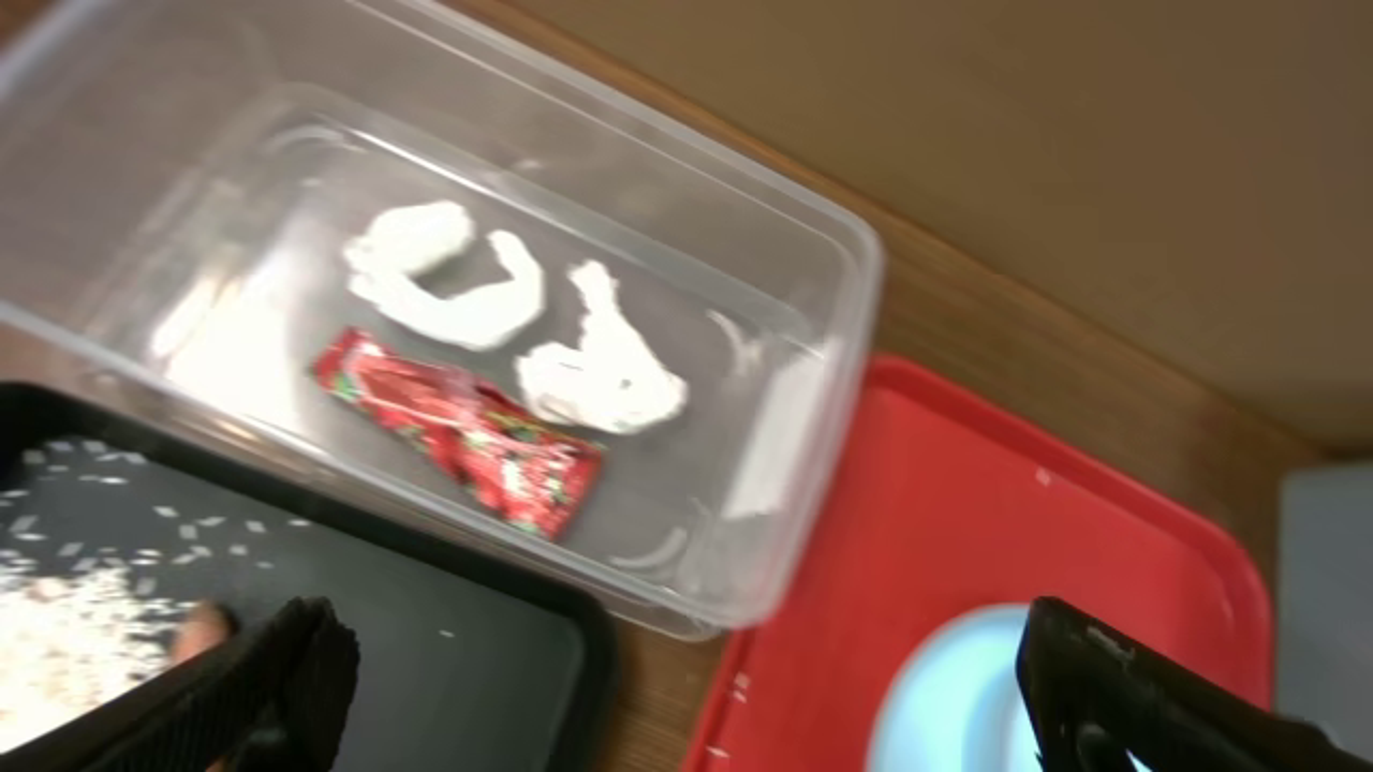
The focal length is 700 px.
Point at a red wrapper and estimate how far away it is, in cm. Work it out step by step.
Position in the image: (526, 468)
Opposite edges: (326, 352), (582, 501)
Size in pixels = √((582 - 326)² + (501 - 352)²) = 296 px
True size ≈ 13.6 cm
Distance from the camera = focal length · true size / size in pixels = 700 · 13.6 / 296 = 32.2 cm
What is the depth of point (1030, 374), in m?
0.437
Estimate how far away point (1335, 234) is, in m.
0.348
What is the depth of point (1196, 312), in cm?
42.4
